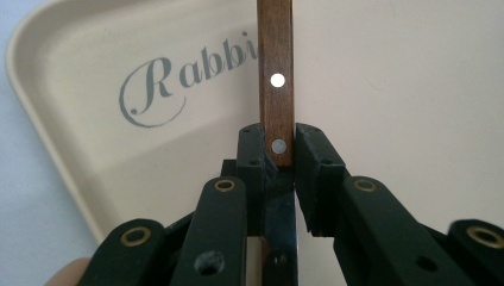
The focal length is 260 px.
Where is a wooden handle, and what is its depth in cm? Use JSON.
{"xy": [271, 110], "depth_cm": 9.7}
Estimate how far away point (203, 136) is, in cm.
12.1
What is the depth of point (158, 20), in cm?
13.2
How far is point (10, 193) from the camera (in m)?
0.10
